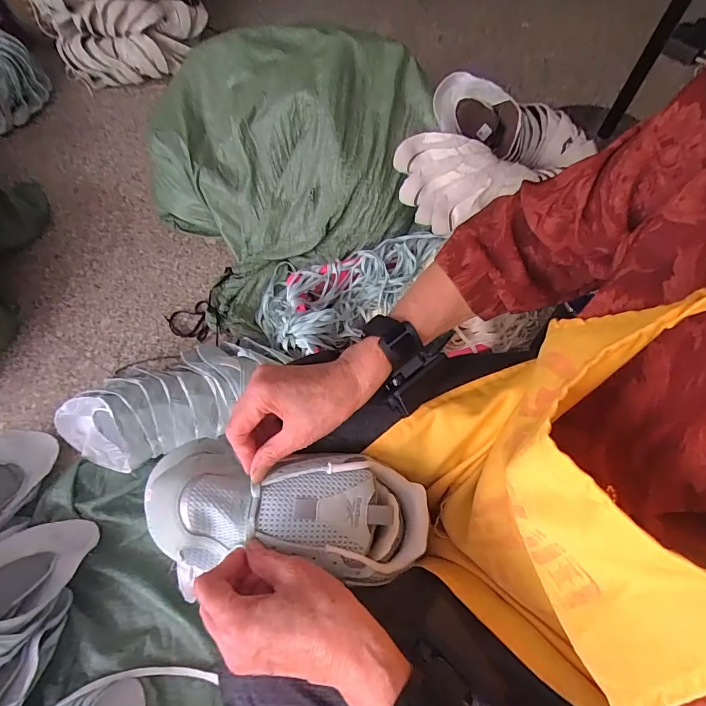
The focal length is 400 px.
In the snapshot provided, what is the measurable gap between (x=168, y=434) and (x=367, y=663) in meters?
0.576

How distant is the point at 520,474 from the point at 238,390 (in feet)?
1.874

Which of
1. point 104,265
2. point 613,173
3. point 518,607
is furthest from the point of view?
point 104,265

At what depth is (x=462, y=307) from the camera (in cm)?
36.6

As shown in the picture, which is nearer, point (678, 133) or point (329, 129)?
point (678, 133)

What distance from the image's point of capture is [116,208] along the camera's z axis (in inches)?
44.90

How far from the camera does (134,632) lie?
668 mm

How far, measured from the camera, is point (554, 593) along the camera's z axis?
25.9 centimetres

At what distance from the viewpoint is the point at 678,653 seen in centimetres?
18.9

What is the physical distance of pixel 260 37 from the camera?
0.785 meters

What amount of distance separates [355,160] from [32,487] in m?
0.880

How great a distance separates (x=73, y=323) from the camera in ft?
3.190

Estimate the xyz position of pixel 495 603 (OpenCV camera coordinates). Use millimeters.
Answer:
(116, 204, 327)

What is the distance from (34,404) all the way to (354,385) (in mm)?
887

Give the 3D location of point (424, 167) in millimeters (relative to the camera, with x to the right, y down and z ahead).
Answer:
(131, -341, 736)

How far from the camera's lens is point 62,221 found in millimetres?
1132

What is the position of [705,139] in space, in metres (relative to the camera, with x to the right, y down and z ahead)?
(0.197, -0.119, 0.224)

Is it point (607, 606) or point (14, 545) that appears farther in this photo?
point (14, 545)

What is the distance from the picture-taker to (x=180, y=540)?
34.0 cm

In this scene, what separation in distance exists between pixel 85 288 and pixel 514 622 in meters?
1.141

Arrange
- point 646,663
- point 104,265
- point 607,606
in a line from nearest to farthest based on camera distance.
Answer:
point 646,663, point 607,606, point 104,265

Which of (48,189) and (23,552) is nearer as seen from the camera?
(23,552)

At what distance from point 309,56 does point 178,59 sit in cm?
84.0
